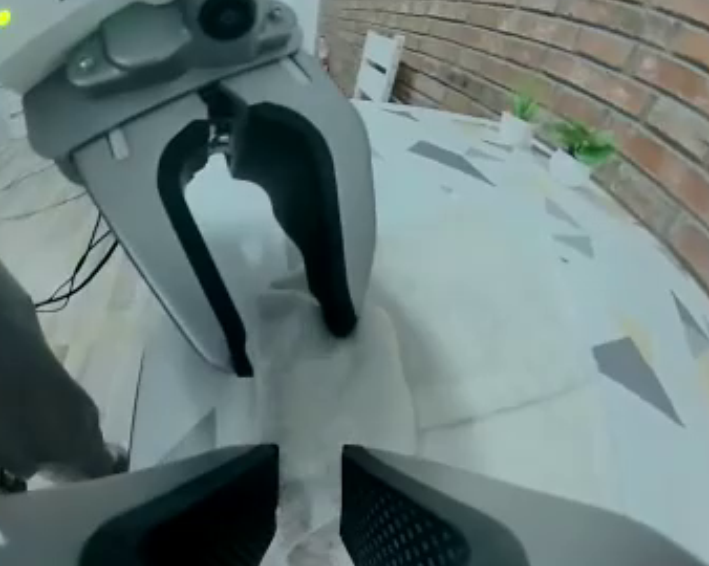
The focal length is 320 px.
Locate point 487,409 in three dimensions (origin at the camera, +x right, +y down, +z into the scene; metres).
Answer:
(0.068, 0.063, 0.148)

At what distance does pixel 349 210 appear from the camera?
0.12m

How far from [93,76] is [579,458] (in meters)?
0.26

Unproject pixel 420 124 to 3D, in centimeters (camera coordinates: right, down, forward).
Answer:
(10.8, -24.9, 47.3)

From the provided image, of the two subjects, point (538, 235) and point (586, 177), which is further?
point (586, 177)

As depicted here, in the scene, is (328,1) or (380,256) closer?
(380,256)

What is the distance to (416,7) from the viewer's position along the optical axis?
0.86 m

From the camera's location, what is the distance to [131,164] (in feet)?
0.27

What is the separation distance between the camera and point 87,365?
2.424ft

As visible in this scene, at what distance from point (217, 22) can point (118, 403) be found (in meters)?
0.97

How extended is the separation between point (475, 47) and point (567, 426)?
864 mm

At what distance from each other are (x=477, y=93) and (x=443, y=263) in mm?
699

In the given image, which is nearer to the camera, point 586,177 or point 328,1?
point 586,177

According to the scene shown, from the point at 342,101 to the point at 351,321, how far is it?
86 mm

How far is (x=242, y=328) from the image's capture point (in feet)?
0.33

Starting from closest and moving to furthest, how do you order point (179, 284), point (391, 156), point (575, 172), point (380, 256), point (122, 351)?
1. point (179, 284)
2. point (380, 256)
3. point (391, 156)
4. point (575, 172)
5. point (122, 351)

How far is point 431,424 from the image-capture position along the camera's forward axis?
13.7 cm

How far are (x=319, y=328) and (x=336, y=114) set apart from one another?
0.279ft

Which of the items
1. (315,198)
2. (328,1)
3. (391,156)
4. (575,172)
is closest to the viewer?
(315,198)

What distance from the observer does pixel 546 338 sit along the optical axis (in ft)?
0.63

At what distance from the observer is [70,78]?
0.06m

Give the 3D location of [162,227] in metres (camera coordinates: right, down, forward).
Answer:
(-0.060, -0.018, 0.087)

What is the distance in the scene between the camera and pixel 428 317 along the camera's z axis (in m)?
0.18
